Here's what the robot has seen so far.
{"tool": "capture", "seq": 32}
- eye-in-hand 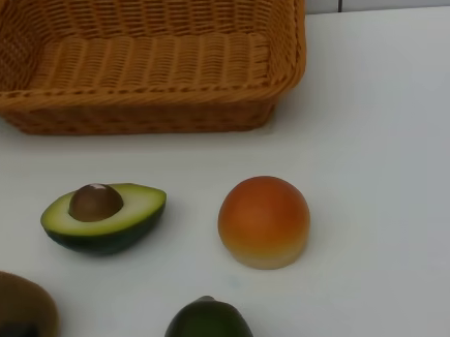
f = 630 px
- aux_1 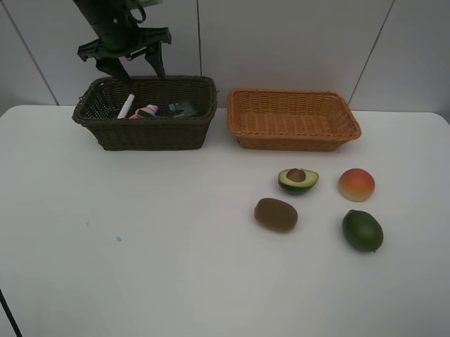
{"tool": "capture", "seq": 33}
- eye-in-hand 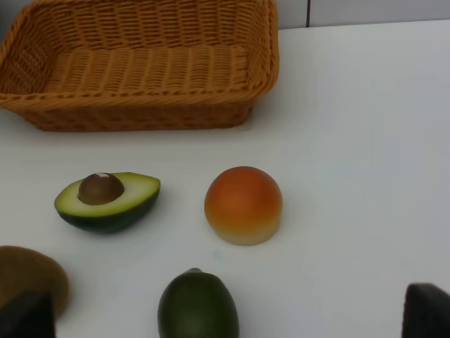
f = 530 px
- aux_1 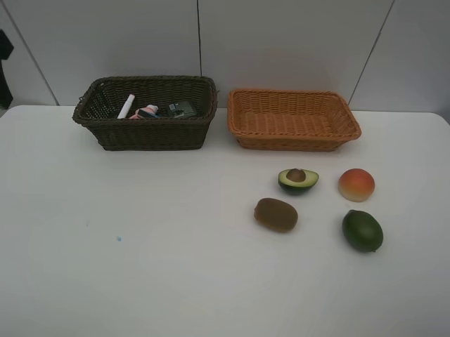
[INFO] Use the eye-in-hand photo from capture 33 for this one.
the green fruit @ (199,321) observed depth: 34.9 cm.
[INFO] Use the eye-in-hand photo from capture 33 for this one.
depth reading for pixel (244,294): 42.5 cm.
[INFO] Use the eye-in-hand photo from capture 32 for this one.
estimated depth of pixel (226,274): 45.5 cm.
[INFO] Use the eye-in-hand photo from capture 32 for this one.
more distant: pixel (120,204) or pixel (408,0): Pixel (408,0).
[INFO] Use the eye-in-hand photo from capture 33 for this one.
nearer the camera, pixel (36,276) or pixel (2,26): Pixel (36,276).
